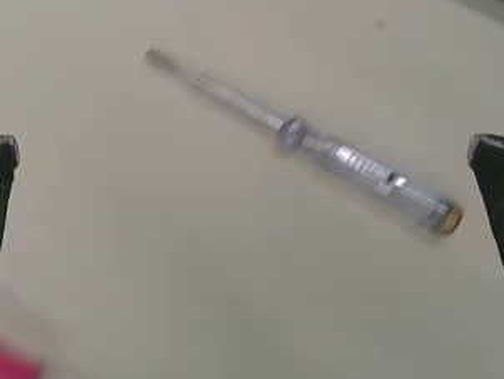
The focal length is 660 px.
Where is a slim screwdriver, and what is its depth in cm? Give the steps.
Pixel: (438, 212)
Edges: (147, 51), (457, 224)
Apparent size = sqrt((457 - 147)^2 + (224 - 51)^2) = 355 px
True size: about 13.4 cm
Distance from the camera = focal length * true size / apparent size = 660 * 13.4 / 355 = 24.9 cm
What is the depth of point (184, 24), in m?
0.27
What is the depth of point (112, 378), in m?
0.22
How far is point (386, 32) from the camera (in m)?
0.27
